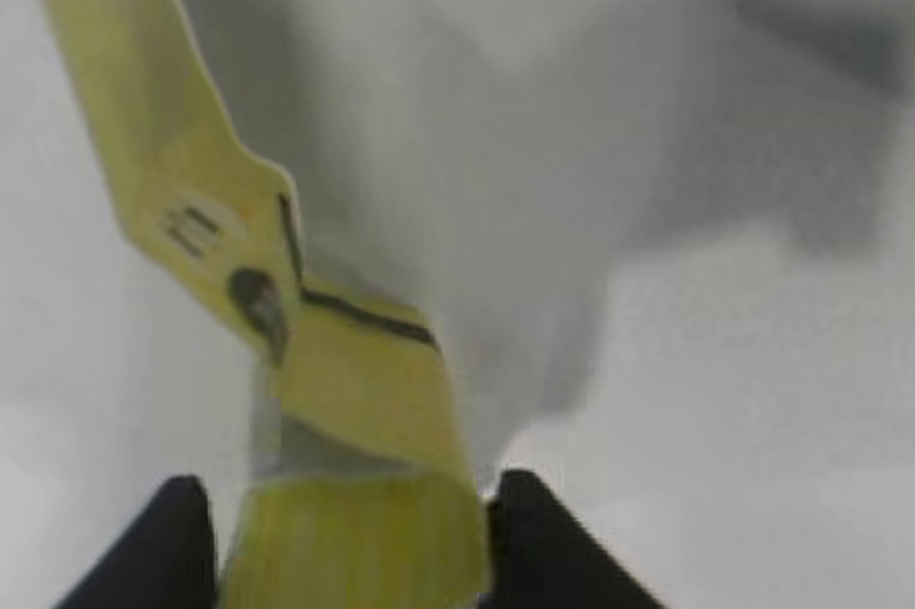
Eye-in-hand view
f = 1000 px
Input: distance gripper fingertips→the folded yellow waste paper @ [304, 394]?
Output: Looks like 0.016 meters.
